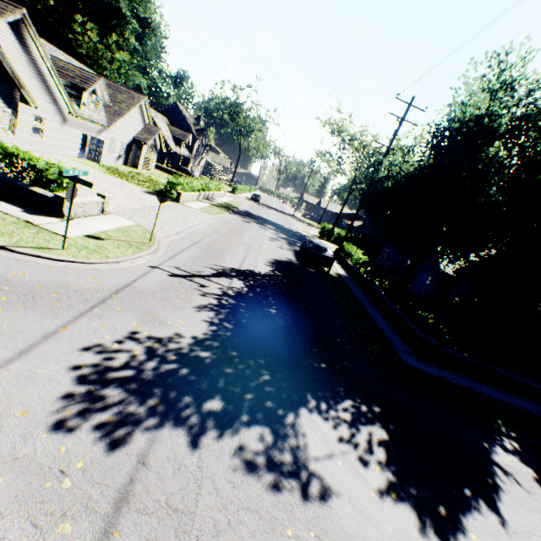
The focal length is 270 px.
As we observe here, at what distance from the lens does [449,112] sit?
663 inches

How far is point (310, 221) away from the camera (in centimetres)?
6938

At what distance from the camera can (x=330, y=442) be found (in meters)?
5.55

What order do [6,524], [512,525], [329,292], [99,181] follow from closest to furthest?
1. [6,524]
2. [512,525]
3. [329,292]
4. [99,181]

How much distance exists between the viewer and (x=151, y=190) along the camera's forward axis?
23609 millimetres

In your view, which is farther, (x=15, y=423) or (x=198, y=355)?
(x=198, y=355)

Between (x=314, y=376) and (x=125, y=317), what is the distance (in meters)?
5.15

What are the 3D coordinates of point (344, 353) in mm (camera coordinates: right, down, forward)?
(2574, 2898, 9414)

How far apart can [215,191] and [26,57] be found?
22.8m

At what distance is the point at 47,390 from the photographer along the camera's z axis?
430 cm

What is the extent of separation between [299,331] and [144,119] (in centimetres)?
3349

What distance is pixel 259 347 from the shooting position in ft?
25.3

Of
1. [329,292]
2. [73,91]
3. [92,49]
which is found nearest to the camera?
[329,292]

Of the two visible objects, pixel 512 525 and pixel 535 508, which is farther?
pixel 535 508

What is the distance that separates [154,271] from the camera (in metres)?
9.52

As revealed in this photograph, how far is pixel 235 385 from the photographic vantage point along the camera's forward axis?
599cm

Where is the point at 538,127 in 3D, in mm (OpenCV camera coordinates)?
(14179, -7594, 14336)

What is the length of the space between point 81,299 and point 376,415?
7958 mm

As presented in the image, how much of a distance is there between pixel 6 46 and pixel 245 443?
24.1 m

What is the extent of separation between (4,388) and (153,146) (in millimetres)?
37492

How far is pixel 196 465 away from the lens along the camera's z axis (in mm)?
4145

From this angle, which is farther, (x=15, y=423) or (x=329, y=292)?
(x=329, y=292)

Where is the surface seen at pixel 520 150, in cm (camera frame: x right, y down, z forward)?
(1303, -624, 1411)
